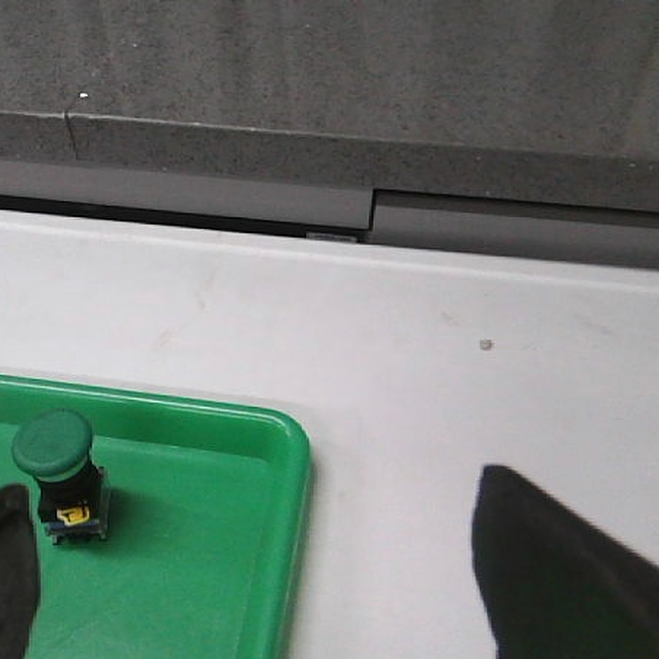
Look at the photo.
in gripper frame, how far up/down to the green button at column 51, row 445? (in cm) The gripper should go 10.0cm down.
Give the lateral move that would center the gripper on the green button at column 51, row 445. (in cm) My estimate is 9.8cm left.
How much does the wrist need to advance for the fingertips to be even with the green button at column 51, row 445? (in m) About 0.205m.
